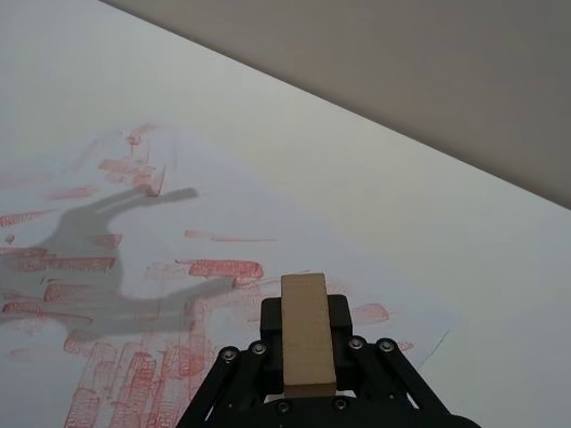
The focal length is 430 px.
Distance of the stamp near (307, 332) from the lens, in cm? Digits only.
14.6
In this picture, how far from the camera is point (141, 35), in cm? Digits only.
50.8
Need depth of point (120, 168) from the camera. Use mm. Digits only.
311
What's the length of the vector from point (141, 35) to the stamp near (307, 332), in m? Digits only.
0.479
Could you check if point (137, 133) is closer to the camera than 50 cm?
Yes.
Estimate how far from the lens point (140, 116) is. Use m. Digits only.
0.366
